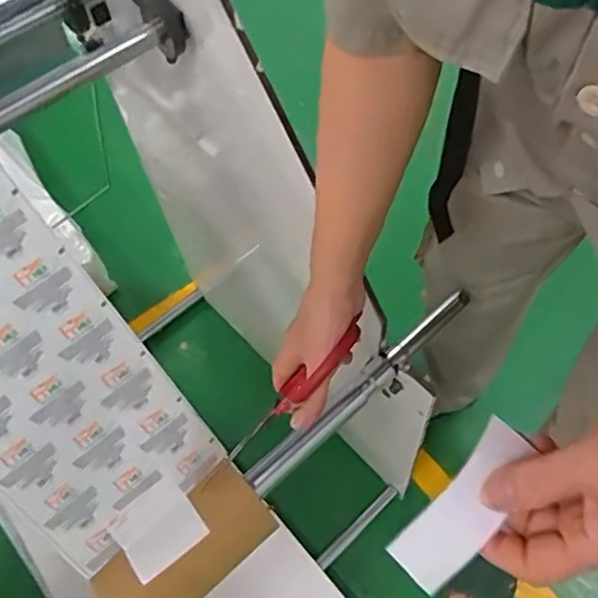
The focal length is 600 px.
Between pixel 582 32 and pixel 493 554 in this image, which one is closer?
pixel 582 32

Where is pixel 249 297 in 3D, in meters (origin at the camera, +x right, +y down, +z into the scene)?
(-0.090, -0.003, 1.102)

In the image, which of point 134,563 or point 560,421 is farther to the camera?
point 560,421

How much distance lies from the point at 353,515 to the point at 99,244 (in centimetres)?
75.7

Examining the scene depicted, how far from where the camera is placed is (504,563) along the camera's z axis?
0.964 ft

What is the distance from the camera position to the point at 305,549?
1025 millimetres

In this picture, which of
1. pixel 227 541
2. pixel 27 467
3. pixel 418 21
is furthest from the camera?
pixel 227 541

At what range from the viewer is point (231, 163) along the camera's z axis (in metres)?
1.357

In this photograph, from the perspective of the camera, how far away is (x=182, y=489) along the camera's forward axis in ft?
1.975

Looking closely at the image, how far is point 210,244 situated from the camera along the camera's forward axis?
4.325 feet

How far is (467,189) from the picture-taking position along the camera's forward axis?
1.977ft

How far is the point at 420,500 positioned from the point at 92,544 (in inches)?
24.72

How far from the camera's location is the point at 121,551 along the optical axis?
57.8cm

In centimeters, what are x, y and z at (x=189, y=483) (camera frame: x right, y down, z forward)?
(-11.0, 18.6, 61.0)

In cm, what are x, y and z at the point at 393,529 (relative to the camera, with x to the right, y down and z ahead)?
(16.4, 39.8, 103.0)

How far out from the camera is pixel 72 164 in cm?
122.3

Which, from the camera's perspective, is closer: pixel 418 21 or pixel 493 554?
pixel 418 21

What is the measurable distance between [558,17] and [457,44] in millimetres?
46

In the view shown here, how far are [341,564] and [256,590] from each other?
5.80 inches

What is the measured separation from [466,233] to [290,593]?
2.222 ft

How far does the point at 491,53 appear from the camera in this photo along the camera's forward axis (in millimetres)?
255

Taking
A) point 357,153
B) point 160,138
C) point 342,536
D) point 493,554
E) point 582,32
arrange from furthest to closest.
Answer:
1. point 160,138
2. point 342,536
3. point 357,153
4. point 493,554
5. point 582,32
